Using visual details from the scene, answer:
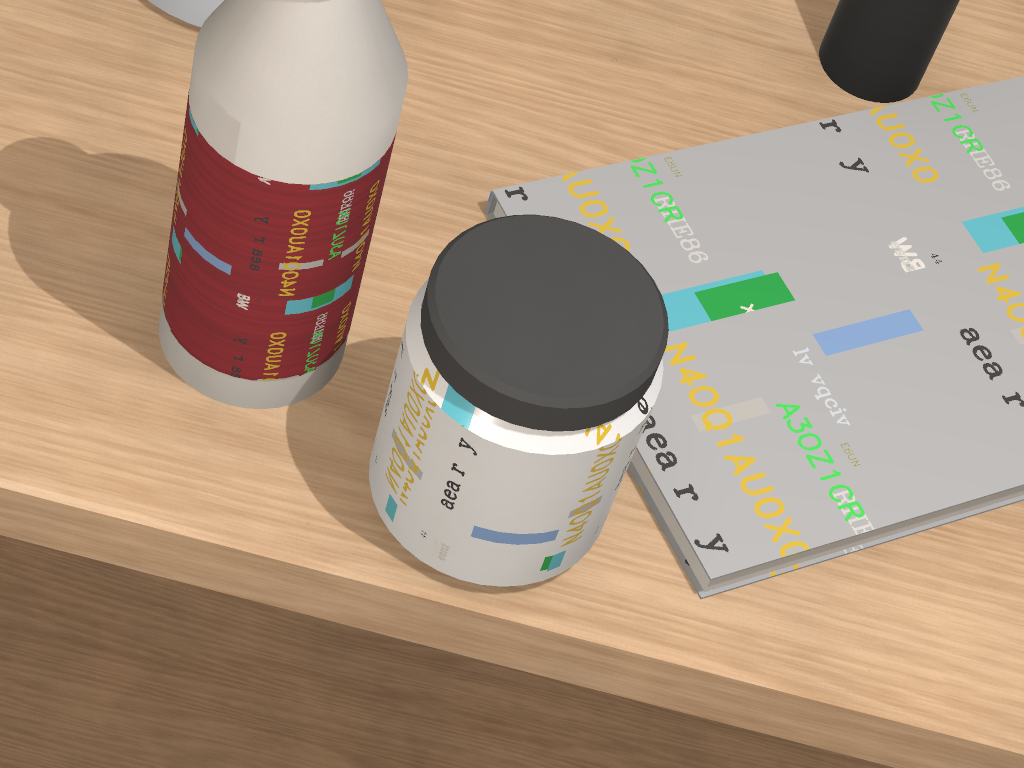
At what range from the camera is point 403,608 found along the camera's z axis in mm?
711

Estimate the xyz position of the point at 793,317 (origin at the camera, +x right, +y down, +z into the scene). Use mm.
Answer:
(96, -23, 786)

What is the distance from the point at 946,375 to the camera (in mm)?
784

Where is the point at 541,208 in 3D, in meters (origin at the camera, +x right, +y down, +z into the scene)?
(0.010, -0.060, 0.793)

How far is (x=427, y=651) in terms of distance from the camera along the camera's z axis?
142.2 cm

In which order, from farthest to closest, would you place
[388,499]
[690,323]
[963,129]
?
[963,129] → [690,323] → [388,499]

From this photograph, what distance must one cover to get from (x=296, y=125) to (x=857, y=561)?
0.789ft

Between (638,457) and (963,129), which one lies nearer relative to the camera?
(638,457)

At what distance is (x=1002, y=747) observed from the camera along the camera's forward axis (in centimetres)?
71.4

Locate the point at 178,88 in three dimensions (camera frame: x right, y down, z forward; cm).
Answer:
(-11.7, -10.3, 80.9)

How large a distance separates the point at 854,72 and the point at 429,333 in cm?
28.6

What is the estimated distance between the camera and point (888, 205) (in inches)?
32.58

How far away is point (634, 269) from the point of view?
0.670 metres

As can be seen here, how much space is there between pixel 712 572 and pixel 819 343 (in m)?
0.106

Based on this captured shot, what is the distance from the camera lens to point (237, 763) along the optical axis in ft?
4.430

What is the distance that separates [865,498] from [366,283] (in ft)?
0.589

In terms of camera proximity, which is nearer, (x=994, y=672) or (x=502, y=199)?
(x=994, y=672)

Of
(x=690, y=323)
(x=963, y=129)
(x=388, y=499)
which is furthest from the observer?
(x=963, y=129)

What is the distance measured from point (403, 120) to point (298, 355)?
13.9cm

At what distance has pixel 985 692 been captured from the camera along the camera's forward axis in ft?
2.373

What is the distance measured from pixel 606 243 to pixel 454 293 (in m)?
0.052

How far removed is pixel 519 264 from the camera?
663 millimetres

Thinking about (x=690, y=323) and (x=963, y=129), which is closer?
(x=690, y=323)
